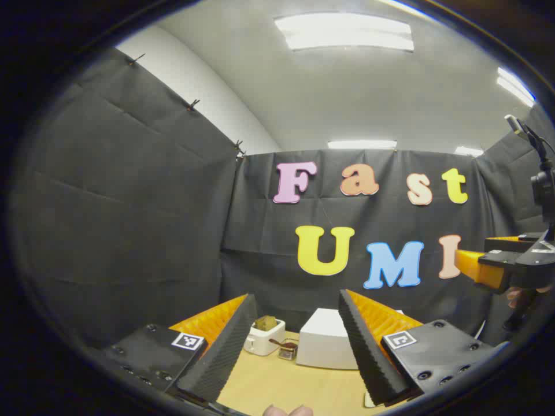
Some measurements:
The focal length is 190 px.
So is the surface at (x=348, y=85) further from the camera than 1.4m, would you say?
yes
